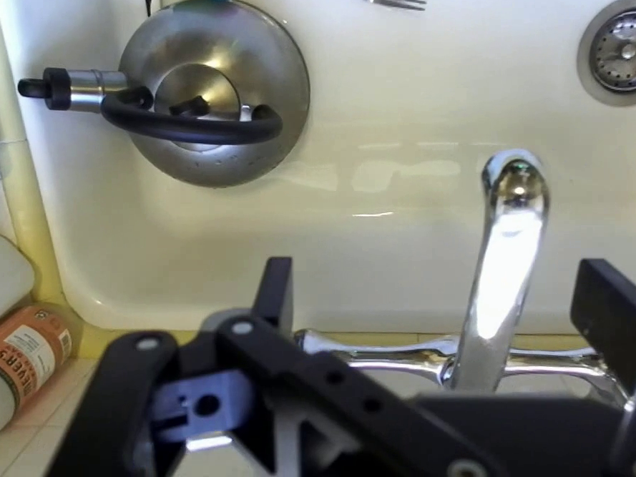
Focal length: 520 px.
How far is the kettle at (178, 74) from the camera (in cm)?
49.2
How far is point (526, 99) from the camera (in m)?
0.58
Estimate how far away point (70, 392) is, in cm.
46.6
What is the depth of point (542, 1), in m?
0.54
